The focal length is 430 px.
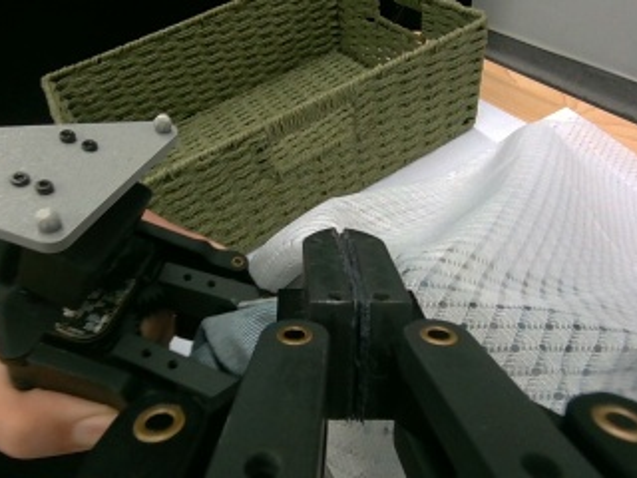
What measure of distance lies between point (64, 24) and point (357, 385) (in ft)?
2.419

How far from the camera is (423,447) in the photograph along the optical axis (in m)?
0.068

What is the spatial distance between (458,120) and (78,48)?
567 mm

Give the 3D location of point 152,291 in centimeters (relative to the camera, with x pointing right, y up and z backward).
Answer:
(-6.6, -2.1, -16.9)

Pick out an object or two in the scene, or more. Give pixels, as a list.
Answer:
- mesh bag [526,228]

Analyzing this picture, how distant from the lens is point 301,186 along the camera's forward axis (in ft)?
1.282

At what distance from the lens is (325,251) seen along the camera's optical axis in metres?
0.103

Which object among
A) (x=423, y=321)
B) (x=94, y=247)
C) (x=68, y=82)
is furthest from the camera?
(x=68, y=82)

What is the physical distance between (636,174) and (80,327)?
1.434ft

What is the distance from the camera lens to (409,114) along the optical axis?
1.335 ft

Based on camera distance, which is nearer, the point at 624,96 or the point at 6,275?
the point at 6,275

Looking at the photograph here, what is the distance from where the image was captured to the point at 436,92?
41.0cm

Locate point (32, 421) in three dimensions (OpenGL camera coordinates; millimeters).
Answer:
(-97, -62, -141)

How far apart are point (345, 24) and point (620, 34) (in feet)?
3.649

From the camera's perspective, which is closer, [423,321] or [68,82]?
[423,321]

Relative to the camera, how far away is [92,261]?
12.3 centimetres

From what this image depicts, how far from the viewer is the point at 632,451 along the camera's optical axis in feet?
0.169

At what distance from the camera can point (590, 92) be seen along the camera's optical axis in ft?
4.531
